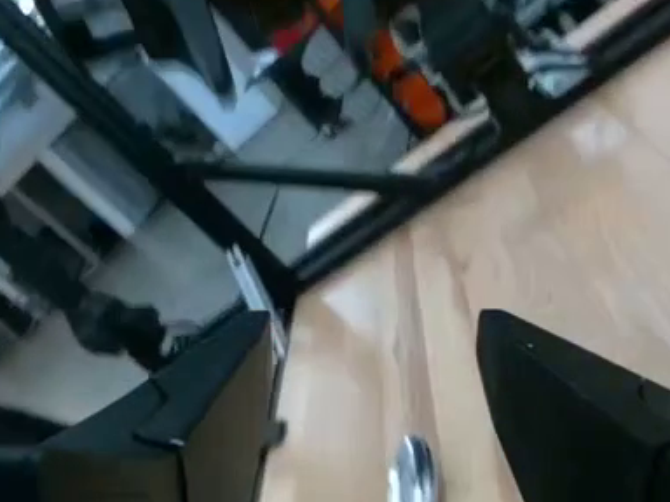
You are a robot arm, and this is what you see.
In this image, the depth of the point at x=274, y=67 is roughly 3.951 m.
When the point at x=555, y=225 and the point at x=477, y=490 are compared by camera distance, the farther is the point at x=555, y=225.
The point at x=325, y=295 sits 0.696 m from the camera.
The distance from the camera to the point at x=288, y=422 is 0.547 m.
